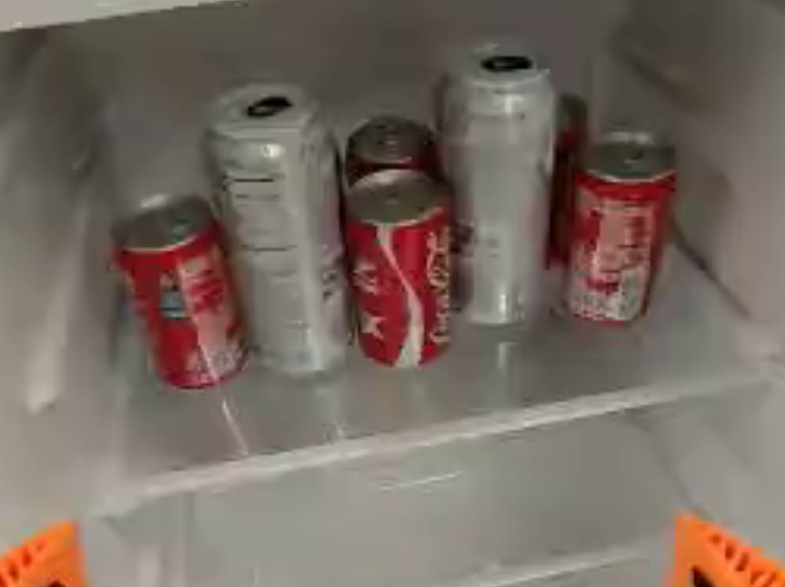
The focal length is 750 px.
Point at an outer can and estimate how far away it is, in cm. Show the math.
Pixel: (180, 293)
Opposite edges: (158, 201), (197, 388)
Apparent size = sqrt((197 - 158)^2 + (388 - 201)^2) = 191 px
Physical size ≈ 10.9 cm
Depth = focal length * physical size / apparent size = 750 * 10.9 / 191 = 42.8 cm
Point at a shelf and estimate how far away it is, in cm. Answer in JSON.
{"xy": [441, 403], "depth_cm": 42.9}
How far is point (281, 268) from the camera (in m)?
0.395
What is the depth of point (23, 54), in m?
0.389
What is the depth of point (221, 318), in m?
0.424
